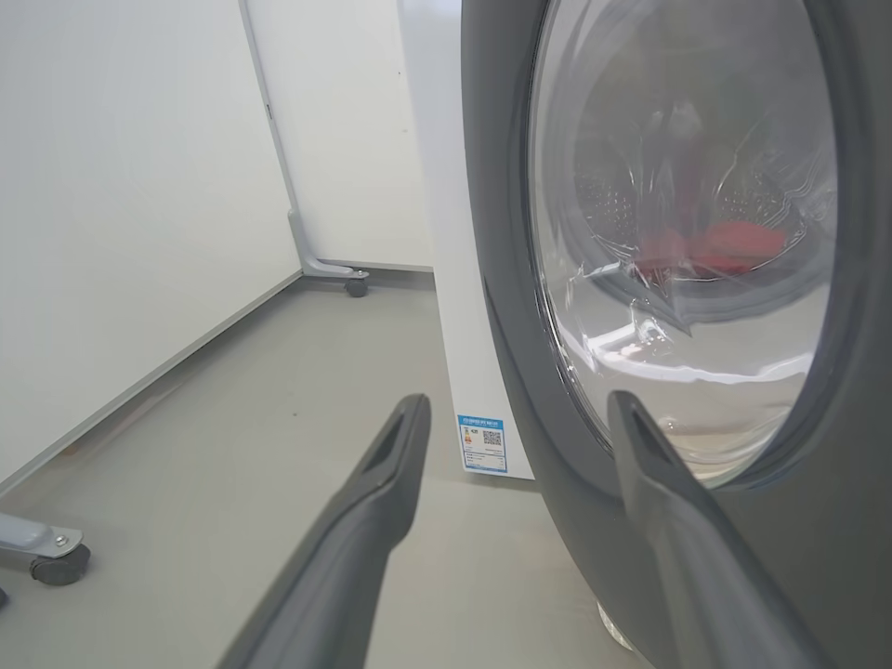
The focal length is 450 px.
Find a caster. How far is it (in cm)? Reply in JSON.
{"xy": [53, 570], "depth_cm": 54.6}
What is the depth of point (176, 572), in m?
0.561
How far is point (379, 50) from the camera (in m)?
0.946
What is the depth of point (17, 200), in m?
0.608
